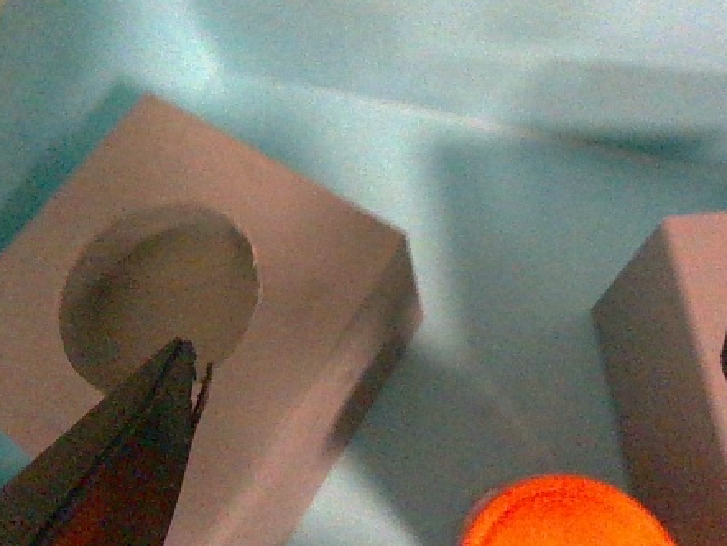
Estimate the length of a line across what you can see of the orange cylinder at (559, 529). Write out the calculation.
Real size ≈ 4.3 cm
Edge pixels: (466, 529), (665, 529)
Size in the image = 665 − 466 = 199 px
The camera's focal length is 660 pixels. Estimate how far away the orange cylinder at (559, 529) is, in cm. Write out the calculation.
Depth = focal length × real size / size in the image = 660 × 4.3 / 199 = 14.3 cm
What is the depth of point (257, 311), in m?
0.163
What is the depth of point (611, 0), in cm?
20.1
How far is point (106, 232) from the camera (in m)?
0.178
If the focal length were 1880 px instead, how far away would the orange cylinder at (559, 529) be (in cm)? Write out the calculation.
Depth = focal length × real size / size in the image = 1880 × 4.3 / 199 = 40.6 cm
